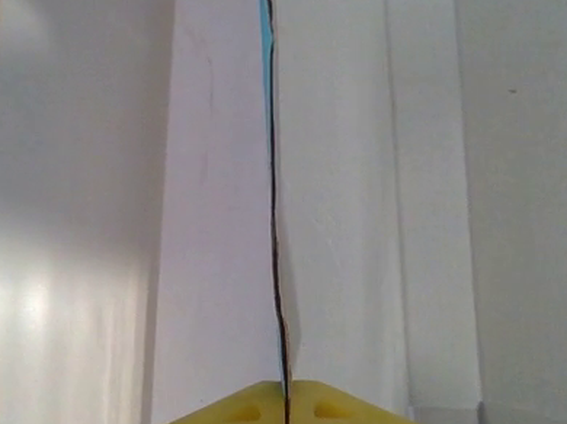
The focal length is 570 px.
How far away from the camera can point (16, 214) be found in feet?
1.336

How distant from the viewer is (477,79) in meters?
0.219

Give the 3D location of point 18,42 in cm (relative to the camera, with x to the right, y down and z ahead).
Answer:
(-18.2, -11.6, 38.6)

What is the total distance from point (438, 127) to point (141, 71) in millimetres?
277

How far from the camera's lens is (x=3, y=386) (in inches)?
16.78

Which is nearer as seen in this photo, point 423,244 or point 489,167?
point 489,167

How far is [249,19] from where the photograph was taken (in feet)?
1.124

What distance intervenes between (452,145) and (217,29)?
204 millimetres

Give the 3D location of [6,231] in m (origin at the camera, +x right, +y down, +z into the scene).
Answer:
(-0.198, 0.014, 0.406)

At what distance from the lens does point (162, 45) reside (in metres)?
0.443

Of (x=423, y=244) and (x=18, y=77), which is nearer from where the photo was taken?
(x=423, y=244)

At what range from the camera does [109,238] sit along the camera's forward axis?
1.477ft

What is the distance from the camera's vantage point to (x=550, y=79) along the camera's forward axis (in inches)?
7.70

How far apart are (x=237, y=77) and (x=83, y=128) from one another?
0.139 meters

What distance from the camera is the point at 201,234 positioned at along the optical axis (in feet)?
1.297

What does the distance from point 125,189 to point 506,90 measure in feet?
1.045

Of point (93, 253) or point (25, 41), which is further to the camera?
point (93, 253)

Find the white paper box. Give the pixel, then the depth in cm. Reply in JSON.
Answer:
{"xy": [214, 215], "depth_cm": 38.0}
